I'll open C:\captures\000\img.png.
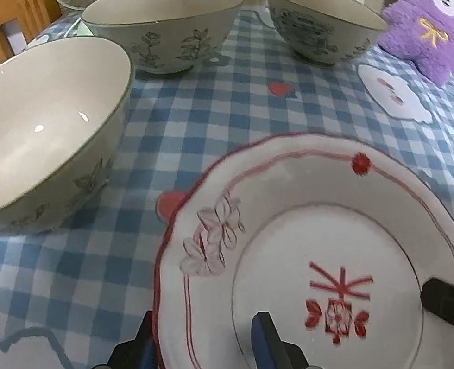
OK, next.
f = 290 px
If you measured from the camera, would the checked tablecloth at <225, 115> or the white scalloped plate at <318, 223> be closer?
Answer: the white scalloped plate
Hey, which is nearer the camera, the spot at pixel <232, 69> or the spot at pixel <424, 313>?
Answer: the spot at pixel <424, 313>
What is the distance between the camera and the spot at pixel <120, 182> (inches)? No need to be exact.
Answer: 7 in
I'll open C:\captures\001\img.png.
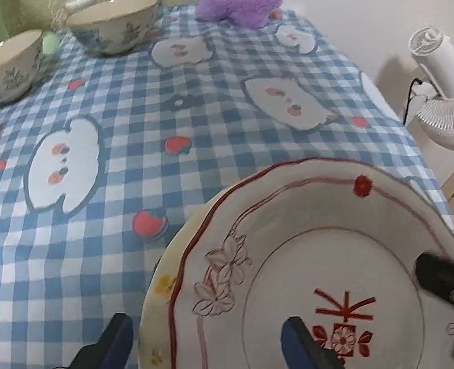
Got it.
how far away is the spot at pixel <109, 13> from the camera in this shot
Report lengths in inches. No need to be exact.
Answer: 14 in
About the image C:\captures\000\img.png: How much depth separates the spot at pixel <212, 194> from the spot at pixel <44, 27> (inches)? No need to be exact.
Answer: 9 in
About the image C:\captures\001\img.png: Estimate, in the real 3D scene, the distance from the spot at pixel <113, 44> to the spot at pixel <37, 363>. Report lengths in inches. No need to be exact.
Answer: 14 in
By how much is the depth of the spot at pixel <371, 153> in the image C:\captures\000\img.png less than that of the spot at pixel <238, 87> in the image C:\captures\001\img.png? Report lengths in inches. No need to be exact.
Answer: 6 in
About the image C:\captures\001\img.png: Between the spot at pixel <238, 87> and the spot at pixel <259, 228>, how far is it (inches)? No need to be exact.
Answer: 8 in
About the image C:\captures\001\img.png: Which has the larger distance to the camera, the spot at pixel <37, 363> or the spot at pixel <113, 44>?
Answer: the spot at pixel <113, 44>
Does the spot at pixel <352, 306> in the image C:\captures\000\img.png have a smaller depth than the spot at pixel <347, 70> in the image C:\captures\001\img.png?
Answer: yes
